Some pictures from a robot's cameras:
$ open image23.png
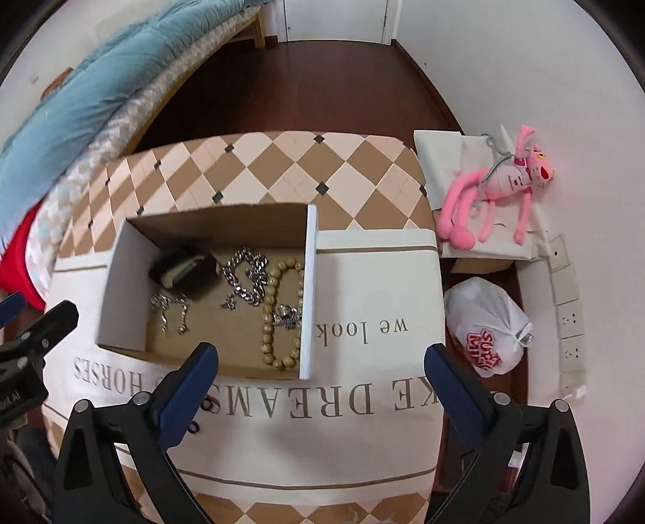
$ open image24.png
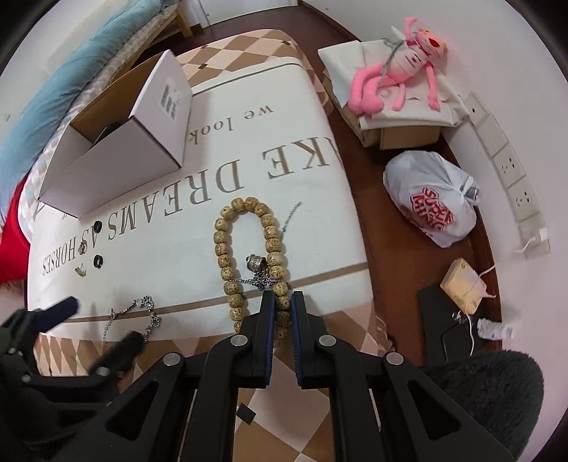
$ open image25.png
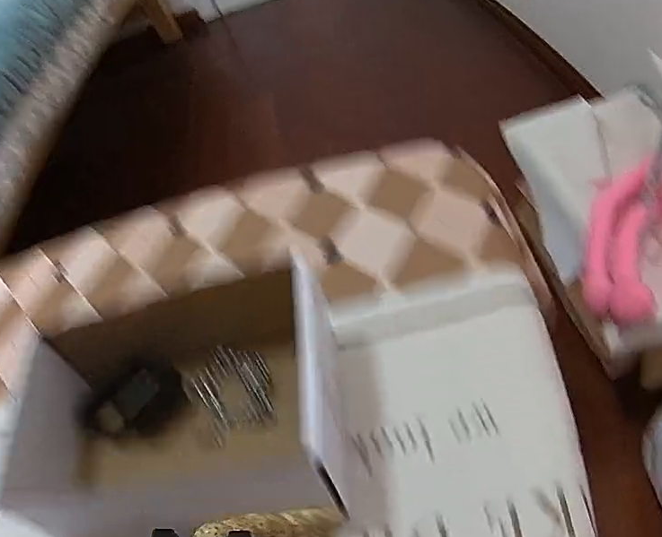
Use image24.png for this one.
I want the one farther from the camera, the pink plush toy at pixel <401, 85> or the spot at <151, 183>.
pink plush toy at pixel <401, 85>

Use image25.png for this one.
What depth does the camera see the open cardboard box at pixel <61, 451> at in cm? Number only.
30.0

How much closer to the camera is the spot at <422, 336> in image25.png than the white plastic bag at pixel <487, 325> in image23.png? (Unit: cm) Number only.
16.5

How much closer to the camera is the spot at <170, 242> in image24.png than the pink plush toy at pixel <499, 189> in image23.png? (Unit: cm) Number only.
36.4

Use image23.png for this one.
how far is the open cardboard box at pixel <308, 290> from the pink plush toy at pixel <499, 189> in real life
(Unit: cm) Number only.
66.0

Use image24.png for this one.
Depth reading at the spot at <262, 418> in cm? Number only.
11.3

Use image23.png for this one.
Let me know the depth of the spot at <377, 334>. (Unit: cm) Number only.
21.2

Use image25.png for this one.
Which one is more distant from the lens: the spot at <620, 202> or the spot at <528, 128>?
spot at <528, 128>

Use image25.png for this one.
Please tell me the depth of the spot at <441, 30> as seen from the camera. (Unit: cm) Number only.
164.1

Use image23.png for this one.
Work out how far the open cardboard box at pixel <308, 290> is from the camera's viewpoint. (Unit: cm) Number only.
15.2

